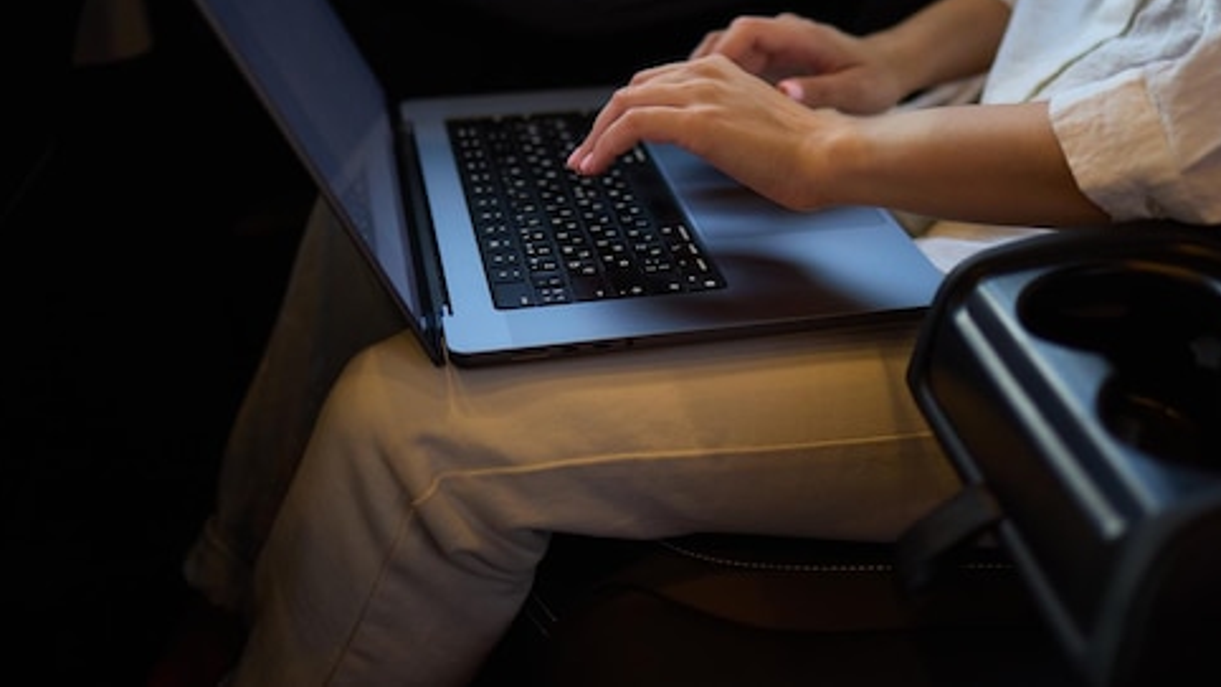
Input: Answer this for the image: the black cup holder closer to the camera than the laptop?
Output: Yep.
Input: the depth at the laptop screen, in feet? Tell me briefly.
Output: Somewhere near 3.9 feet.
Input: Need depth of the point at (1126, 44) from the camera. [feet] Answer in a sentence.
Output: I'd say 4.0 feet.
